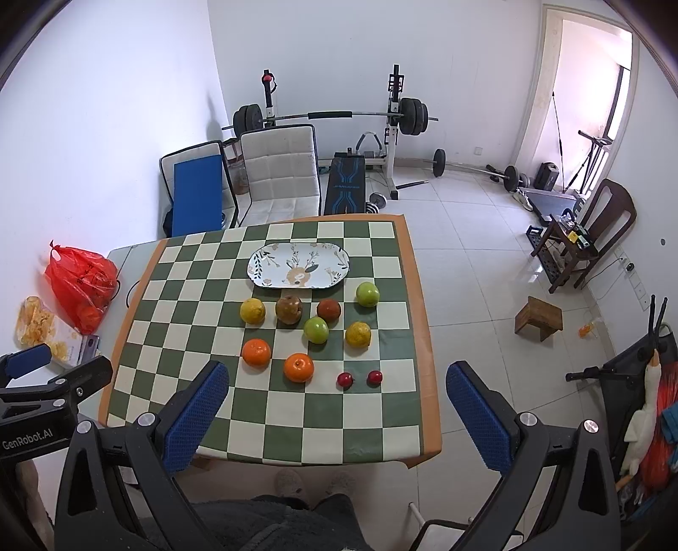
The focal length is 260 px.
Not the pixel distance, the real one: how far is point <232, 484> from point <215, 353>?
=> roughly 87.8 cm
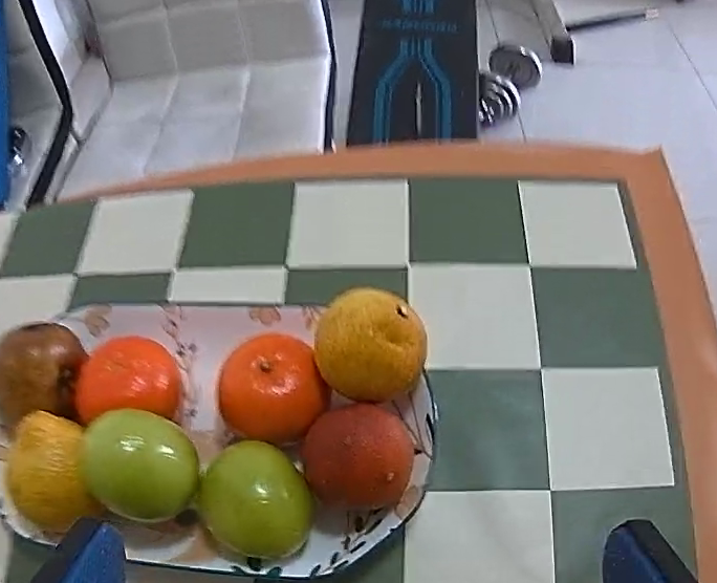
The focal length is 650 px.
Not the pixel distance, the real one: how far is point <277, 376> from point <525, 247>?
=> roughly 19.7 cm
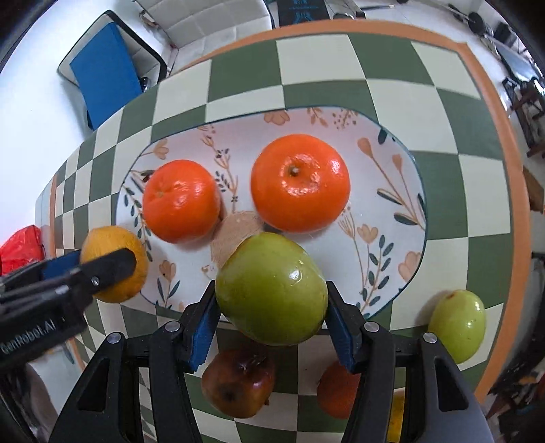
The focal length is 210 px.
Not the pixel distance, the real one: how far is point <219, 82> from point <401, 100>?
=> roughly 18.4 cm
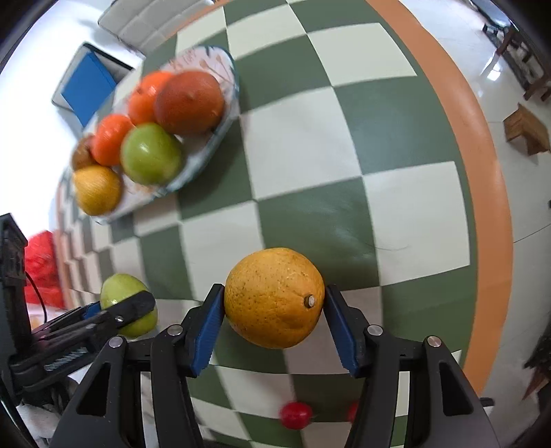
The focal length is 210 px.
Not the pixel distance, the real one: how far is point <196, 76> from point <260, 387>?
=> roughly 27.0 cm
